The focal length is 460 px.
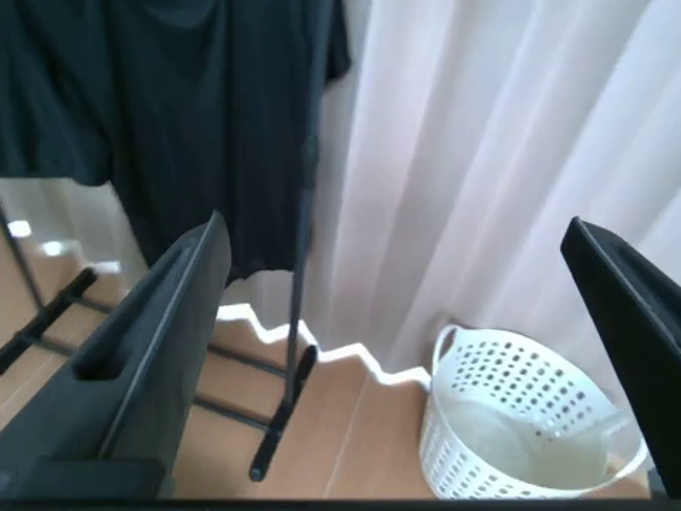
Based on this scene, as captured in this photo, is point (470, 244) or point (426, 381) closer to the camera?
point (470, 244)

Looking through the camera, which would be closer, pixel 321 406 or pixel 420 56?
pixel 420 56

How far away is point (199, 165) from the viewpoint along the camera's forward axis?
779 mm

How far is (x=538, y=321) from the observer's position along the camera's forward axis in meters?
0.993

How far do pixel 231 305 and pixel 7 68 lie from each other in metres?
0.935

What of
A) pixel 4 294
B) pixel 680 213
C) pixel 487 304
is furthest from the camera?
pixel 4 294

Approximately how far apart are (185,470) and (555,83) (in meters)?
1.135

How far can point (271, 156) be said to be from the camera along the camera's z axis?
0.775 m

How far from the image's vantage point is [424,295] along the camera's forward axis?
1.046 m

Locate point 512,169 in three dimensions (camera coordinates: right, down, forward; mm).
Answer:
(304, -151, 795)

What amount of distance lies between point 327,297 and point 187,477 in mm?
542

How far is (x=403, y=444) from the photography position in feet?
3.963

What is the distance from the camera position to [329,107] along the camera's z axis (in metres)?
0.852

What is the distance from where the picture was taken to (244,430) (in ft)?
3.940

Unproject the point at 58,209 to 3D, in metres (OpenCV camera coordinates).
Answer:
(-0.805, -0.132, 1.345)

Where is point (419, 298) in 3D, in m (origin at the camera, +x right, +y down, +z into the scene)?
(0.183, 0.100, 1.055)

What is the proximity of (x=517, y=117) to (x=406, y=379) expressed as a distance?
0.820m

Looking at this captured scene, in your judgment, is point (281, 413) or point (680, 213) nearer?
point (680, 213)

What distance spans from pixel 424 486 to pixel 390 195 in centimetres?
73.5

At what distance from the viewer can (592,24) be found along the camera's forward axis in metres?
0.622

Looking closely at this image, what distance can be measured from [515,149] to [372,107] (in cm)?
26.5

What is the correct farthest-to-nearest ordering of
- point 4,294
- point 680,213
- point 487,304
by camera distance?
point 4,294
point 487,304
point 680,213

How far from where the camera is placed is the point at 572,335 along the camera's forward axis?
3.209ft
